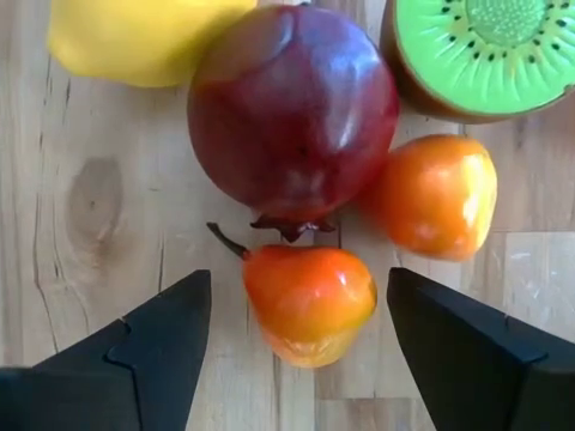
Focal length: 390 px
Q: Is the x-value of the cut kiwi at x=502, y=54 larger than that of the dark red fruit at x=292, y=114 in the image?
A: Yes.
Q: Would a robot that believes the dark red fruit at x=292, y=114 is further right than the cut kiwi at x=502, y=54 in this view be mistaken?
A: Yes.
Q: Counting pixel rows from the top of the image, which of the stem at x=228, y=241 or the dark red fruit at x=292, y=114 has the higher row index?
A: The stem.
